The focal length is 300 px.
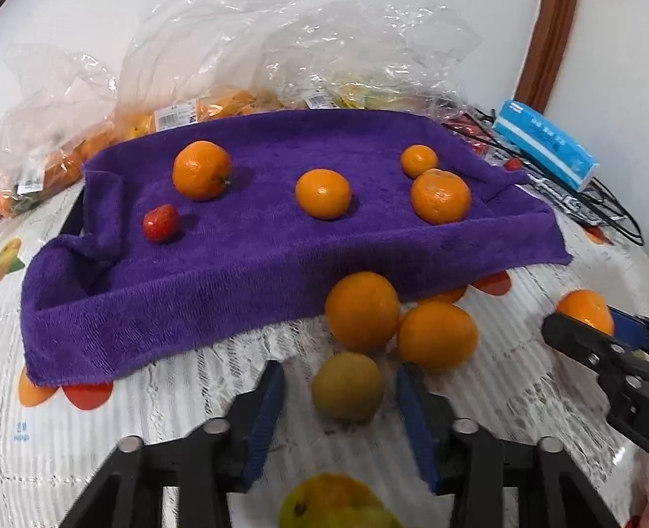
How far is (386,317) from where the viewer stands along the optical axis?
0.119m

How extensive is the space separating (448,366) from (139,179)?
0.272 m

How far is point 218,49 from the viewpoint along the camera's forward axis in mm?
233

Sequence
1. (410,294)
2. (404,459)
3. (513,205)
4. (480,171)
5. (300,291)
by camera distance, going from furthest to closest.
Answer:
1. (480,171)
2. (513,205)
3. (410,294)
4. (300,291)
5. (404,459)

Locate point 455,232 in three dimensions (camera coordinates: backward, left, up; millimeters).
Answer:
(-144, -68, 17)

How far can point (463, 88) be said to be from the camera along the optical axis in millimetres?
267

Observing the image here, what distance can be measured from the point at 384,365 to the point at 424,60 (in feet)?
0.991

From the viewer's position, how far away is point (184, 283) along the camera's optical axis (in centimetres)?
10.9

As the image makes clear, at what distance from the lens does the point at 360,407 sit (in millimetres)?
100

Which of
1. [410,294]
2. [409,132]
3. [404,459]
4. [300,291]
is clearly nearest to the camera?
[404,459]

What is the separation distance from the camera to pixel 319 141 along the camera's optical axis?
28.3 centimetres

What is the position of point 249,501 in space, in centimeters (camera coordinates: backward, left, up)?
(-8.3, 3.0, -8.7)

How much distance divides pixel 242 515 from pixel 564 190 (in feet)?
1.376

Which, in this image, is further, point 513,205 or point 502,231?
point 513,205

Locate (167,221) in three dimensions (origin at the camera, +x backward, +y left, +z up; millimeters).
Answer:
(-161, 94, 27)

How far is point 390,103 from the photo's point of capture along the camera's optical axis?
295 millimetres

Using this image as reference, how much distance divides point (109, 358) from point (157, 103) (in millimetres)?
294

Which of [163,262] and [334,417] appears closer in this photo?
[334,417]

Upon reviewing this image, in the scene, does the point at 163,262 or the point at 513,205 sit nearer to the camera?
the point at 163,262

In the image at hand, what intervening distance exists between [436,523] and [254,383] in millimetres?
97

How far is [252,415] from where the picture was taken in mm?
79

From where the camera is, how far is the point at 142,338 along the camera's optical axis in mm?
109

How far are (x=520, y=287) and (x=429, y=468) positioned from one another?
0.508 ft
